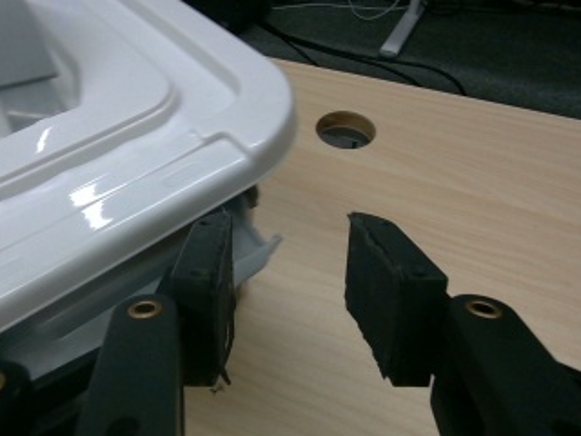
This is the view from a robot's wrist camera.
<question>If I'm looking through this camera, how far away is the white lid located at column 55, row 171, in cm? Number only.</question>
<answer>11.5</answer>
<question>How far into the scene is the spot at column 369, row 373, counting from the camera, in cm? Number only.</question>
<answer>21.0</answer>
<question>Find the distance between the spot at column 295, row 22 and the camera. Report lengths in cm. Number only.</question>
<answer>177.5</answer>
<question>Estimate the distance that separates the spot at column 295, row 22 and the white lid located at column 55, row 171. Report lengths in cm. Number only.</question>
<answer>187.3</answer>
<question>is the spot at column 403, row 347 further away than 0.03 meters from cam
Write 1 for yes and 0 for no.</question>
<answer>1</answer>
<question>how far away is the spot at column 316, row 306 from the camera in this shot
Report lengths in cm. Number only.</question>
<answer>23.3</answer>
